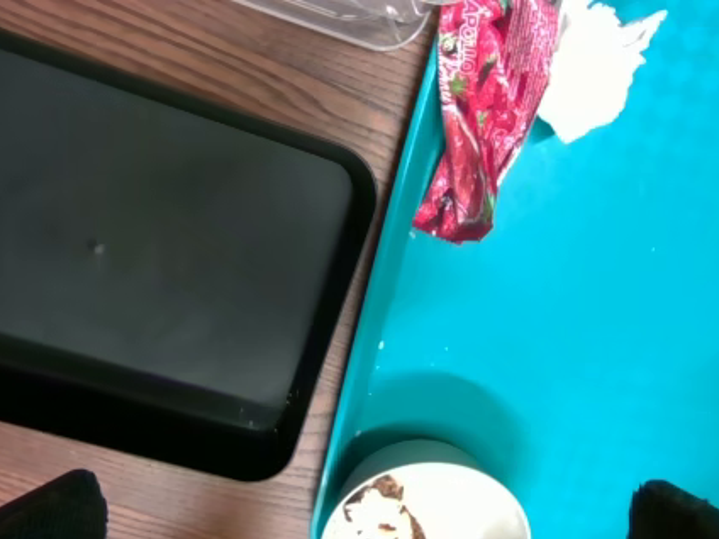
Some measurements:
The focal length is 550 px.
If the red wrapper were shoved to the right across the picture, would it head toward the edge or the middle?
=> the edge
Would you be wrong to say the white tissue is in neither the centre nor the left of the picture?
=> no
